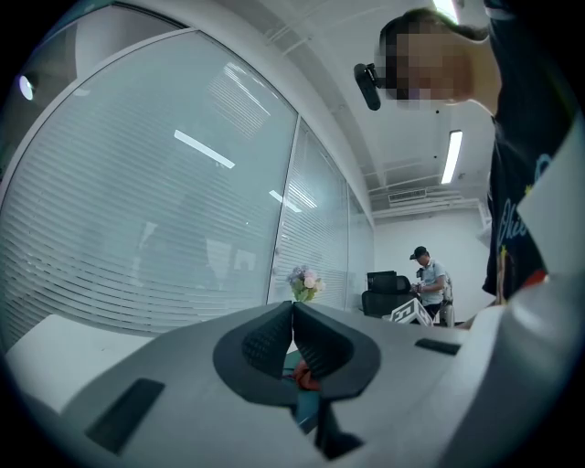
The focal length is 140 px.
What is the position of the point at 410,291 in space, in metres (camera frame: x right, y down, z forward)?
(1.061, 0.518, 0.953)

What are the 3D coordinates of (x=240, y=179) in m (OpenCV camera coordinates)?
(-0.223, -0.233, 0.553)

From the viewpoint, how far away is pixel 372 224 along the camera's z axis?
311.8 cm

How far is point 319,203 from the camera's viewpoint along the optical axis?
3.495 feet

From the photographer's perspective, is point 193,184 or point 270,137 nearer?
point 193,184

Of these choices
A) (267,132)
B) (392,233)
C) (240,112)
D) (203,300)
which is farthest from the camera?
(392,233)

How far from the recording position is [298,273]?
1.972 feet

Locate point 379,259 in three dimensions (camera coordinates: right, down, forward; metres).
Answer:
(2.170, 0.641, 3.053)

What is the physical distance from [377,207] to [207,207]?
12.559 feet

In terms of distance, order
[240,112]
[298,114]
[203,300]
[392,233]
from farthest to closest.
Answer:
[392,233] > [298,114] > [240,112] > [203,300]

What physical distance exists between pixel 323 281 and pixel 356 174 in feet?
7.942

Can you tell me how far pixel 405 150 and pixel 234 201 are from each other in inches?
125.17

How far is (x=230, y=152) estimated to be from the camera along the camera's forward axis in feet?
1.694

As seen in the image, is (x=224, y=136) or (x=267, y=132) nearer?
(x=224, y=136)

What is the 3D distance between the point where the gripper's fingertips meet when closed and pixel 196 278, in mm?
442

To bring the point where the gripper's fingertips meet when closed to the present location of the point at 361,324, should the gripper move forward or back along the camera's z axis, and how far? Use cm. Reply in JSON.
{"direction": "back", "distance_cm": 4.4}

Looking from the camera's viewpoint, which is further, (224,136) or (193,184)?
(224,136)

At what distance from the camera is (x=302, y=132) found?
3.281 ft

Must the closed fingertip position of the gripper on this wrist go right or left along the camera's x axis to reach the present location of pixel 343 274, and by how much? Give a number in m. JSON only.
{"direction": "right", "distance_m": 0.519}

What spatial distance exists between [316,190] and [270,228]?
0.592 metres

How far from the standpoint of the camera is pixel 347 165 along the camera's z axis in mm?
1933

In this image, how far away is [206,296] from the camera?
16.03 inches

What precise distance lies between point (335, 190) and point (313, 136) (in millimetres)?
593

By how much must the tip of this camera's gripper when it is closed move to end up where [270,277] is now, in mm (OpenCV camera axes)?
(-112, 153, 512)

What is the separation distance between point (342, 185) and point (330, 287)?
1201 millimetres

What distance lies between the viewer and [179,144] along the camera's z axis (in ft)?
1.166

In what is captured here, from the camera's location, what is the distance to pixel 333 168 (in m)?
1.424
